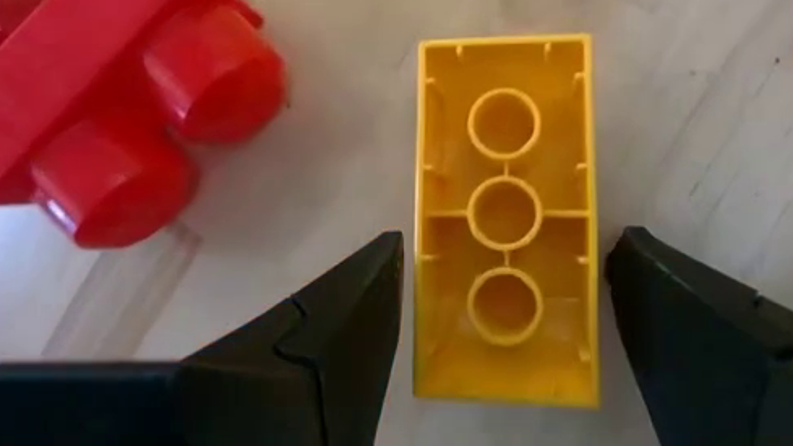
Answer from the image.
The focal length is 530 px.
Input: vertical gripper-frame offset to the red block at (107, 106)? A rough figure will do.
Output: Up 3 cm
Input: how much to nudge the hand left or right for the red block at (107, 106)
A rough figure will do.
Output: Left 8 cm
